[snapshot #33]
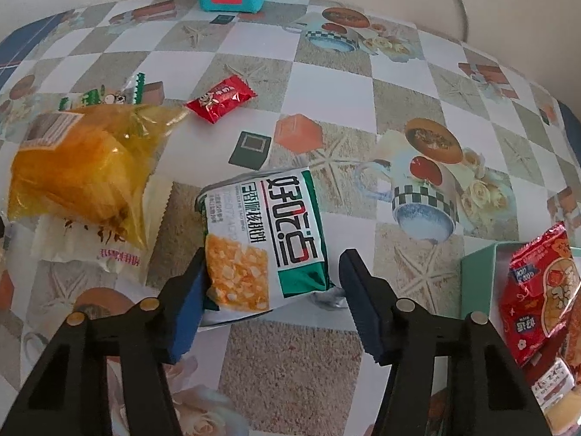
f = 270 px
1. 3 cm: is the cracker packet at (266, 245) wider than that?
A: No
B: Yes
B
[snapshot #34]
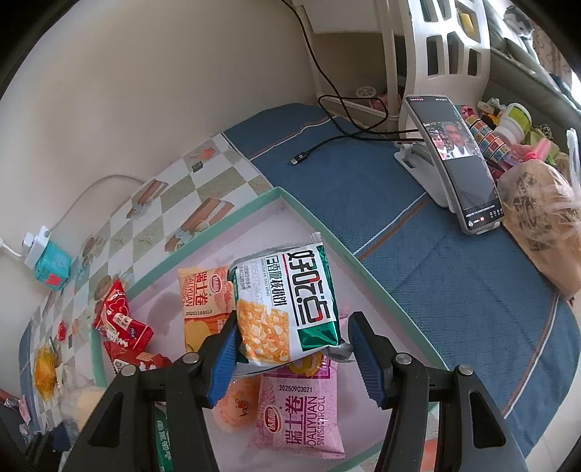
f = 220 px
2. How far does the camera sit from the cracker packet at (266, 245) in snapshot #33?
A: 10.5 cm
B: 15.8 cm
A
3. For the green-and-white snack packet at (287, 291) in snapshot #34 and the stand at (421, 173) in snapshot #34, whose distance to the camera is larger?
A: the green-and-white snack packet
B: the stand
B
